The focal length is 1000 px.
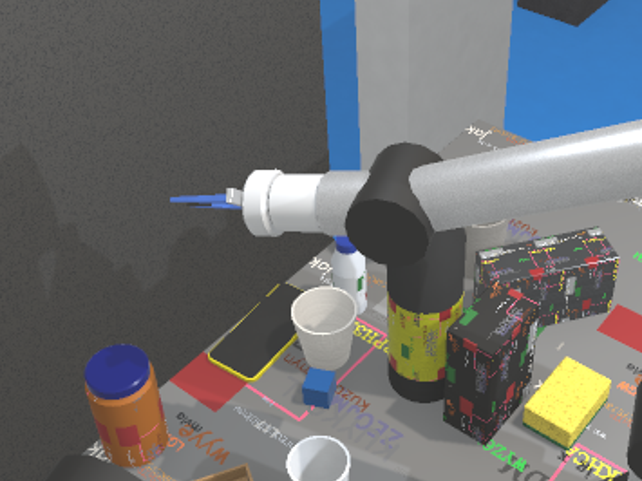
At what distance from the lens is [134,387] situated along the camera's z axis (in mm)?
1092

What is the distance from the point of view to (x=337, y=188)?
897 millimetres

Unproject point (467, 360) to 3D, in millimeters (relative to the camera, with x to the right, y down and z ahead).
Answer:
(160, 131, 1094)

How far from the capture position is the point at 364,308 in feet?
4.369

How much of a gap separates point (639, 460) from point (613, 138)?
1.141 ft

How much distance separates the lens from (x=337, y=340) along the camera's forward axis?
1215mm

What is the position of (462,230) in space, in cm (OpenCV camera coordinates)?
(15.4, -1.1, 108.1)

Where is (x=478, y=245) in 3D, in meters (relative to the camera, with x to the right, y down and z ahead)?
(0.207, 0.006, 1.309)

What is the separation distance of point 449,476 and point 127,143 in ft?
2.381

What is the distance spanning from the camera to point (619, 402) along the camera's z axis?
3.933ft

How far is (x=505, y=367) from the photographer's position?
1107 mm

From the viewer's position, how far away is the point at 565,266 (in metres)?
1.234

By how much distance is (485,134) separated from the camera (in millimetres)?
1608

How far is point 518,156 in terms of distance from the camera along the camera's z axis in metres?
0.808

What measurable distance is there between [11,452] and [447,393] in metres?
0.813
